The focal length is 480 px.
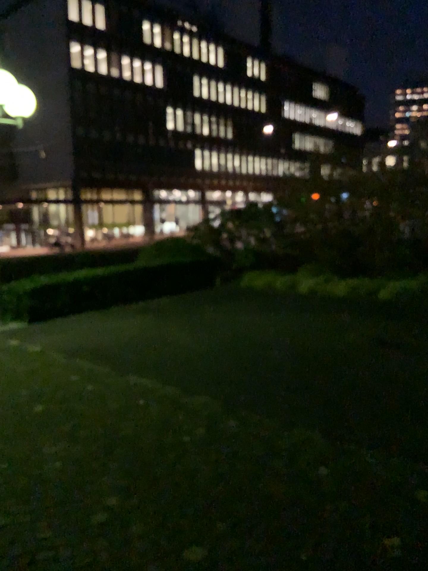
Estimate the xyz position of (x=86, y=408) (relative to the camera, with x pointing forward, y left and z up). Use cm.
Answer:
(407, 106, -108)

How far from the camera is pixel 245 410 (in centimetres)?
393

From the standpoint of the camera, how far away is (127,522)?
2510mm

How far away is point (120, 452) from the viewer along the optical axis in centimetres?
326

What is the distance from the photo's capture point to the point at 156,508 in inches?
103

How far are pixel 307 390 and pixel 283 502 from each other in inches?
69.8

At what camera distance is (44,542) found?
2.38 meters

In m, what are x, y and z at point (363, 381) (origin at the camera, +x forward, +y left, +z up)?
(4.50, -1.40, -0.95)

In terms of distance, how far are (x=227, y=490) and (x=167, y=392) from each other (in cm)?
172

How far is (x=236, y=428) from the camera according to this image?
3.58 metres

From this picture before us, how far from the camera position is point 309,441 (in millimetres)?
3334

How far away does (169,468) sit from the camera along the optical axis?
3027 mm

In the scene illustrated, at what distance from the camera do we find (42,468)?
10.1 feet

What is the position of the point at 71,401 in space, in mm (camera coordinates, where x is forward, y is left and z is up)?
(4223, 1237, -1066)
